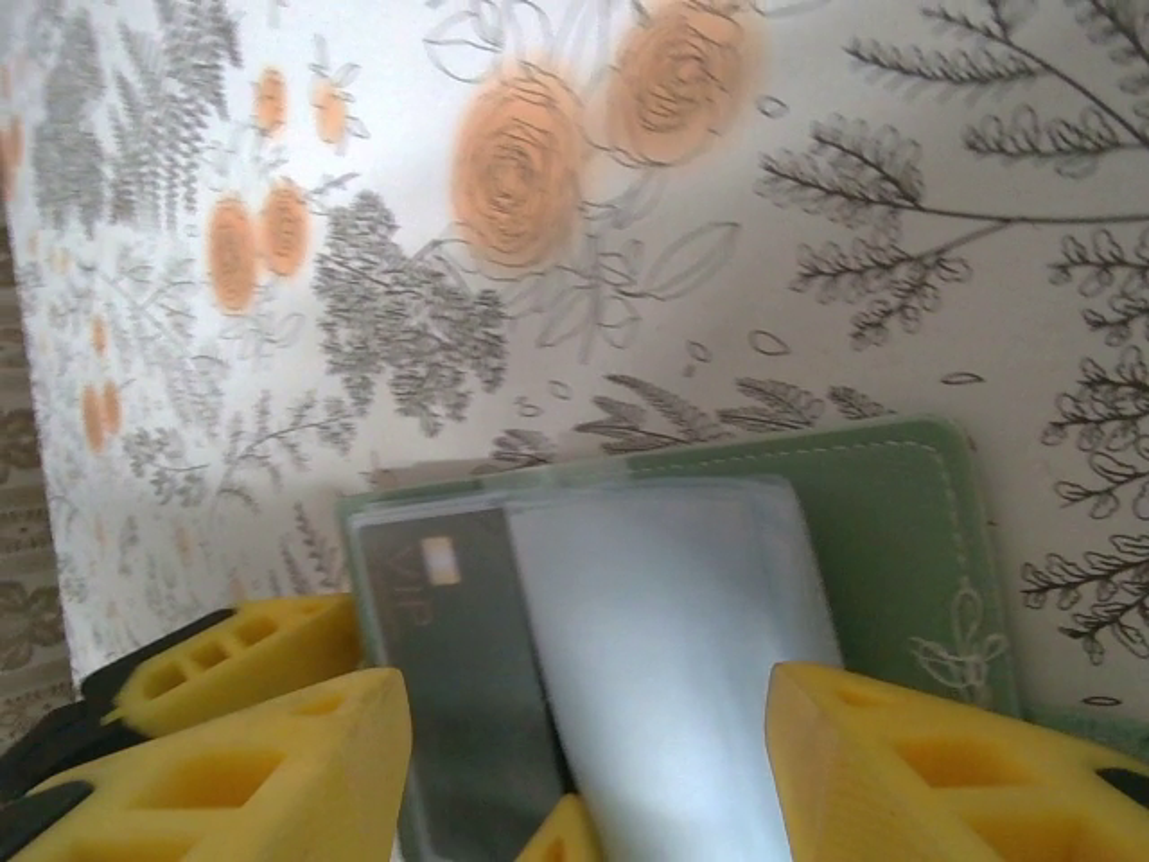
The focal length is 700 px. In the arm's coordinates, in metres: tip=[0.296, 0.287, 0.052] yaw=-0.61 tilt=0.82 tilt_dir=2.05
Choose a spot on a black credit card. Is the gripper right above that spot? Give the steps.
Black credit card: pixel (489, 776)
Going straight down, the gripper lands at: (721, 628)
Gap right in the image ~ -0.060 m
Gap up in the image ~ -0.050 m
Image right, in the arm's axes = (cos(yaw), sin(yaw)) = (cos(-0.61), sin(-0.61)) = (0.820, -0.573)
Image up, in the arm's axes = (-sin(yaw), cos(yaw)) = (0.573, 0.820)
Move = gap right * image right + gap up * image up = -0.060 * (0.820, -0.573) + (-0.050) * (0.573, 0.820) = (-0.078, -0.007) m
New position = tip + move = (0.296, 0.287) + (-0.078, -0.007) = (0.218, 0.280) m
Length of the move = sqrt((-0.078)**2 + (-0.007)**2) = 0.078 m
Lined up (within 0.02 m)? 0.078 >= 0.02, so no
